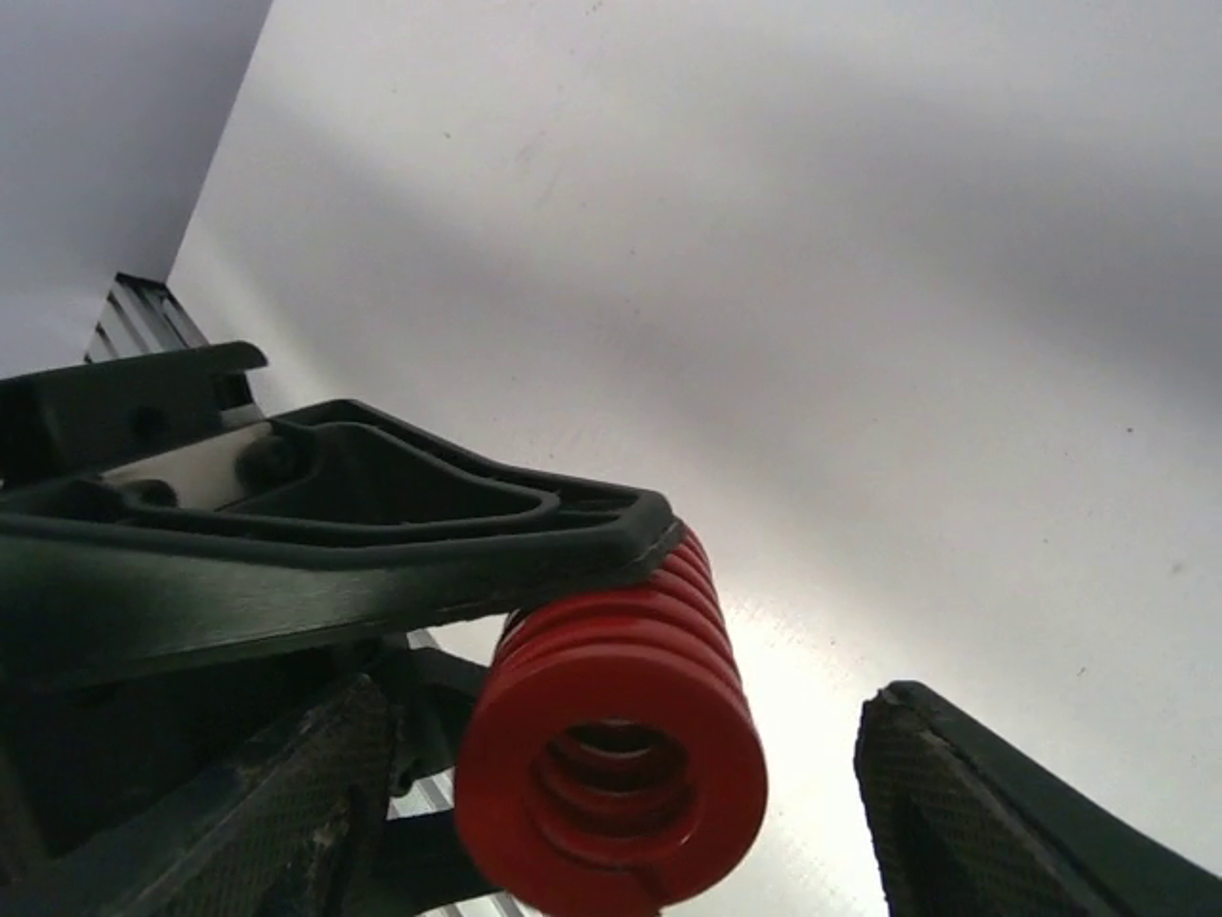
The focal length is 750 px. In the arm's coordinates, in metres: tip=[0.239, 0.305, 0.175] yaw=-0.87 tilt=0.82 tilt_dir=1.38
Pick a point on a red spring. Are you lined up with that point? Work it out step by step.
Red spring: at (613, 778)
Going straight down, the gripper lands at: (617, 718)
Gap right in the image ≈ 0.006 m
Gap up in the image ≈ -0.004 m
Image right, in the arm's axes = (cos(yaw), sin(yaw)) = (cos(-0.87), sin(-0.87)) = (0.645, -0.764)
Image up, in the arm's axes = (-sin(yaw), cos(yaw)) = (0.764, 0.645)
Move = gap right · image right + gap up · image up = 0.006 · (0.645, -0.764) + (-0.004) · (0.764, 0.645) = (0.001, -0.007) m
Goal = tip + move = (0.239, 0.305) + (0.001, -0.007) = (0.240, 0.298) m
Distance to move = √(0.001² + (-0.007)²) = 0.007 m
Lined up (within 0.02 m)? 0.007 < 0.02, so yes
